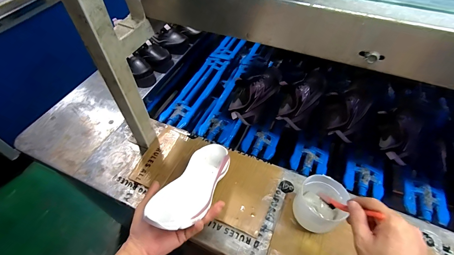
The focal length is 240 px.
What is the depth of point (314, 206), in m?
0.438
